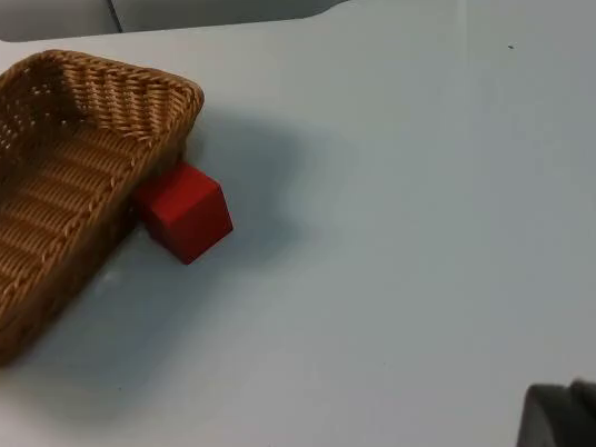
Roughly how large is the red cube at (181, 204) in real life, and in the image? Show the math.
Actual span ≈ 6.5 cm
Opposite edges: (164, 174), (207, 249)
Span in pixels = √((207 - 164)² + (249 - 174)²) = 86 px
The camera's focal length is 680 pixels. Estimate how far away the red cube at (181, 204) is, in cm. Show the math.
Distance from the camera = focal length × actual span / span in pixels = 680 × 6.5 / 86 = 51.4 cm
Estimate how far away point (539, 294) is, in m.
0.461
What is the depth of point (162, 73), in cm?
57.3
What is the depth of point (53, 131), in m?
0.636
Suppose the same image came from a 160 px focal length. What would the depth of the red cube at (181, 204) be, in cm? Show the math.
Distance from the camera = focal length × actual span / span in pixels = 160 × 6.5 / 86 = 12.1 cm
